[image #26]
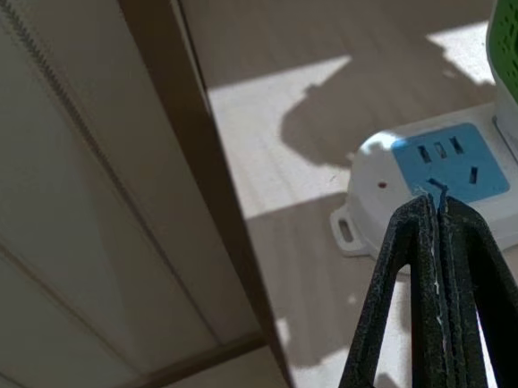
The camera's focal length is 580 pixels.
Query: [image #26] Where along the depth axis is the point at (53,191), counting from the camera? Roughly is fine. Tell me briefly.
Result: Roughly 58 cm from the viewpoint.
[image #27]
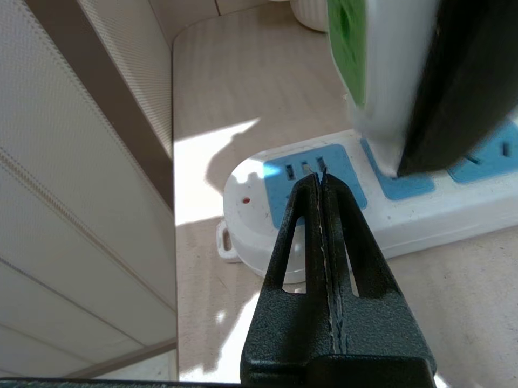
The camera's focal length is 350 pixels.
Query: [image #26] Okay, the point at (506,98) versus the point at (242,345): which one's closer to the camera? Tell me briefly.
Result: Looks like the point at (506,98).
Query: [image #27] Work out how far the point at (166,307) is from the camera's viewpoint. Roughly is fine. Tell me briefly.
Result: It's roughly 77 cm from the lens.
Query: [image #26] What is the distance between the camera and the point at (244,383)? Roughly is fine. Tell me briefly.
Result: Roughly 95 cm from the viewpoint.
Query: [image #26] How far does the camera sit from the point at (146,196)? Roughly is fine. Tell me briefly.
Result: 63 cm or so.
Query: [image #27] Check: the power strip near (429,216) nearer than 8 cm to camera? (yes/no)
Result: No
